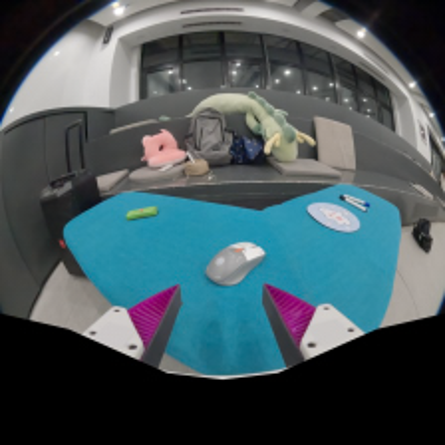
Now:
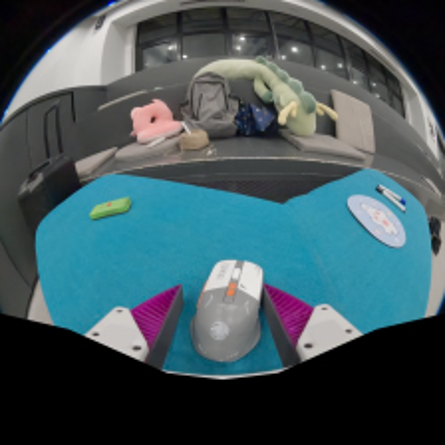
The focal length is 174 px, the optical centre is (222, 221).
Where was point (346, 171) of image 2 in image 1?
[317, 188]
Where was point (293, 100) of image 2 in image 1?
[277, 132]
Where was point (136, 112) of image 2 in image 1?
[146, 140]
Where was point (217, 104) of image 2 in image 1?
[215, 137]
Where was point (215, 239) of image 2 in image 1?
[217, 228]
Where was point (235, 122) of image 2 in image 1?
[230, 152]
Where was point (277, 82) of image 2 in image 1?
[264, 116]
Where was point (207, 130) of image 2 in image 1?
[207, 159]
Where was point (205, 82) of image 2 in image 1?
[205, 117]
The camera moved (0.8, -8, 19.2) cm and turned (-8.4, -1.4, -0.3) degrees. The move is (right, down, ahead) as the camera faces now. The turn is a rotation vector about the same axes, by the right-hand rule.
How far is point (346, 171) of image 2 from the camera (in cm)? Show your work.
In image 1: (317, 188)
Lens distortion: too large to triangulate
Depth by eye ≈ 62.1 cm
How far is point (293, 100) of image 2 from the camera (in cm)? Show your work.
In image 1: (277, 132)
Lens distortion: too large to triangulate
Depth by eye ≈ 68.4 cm
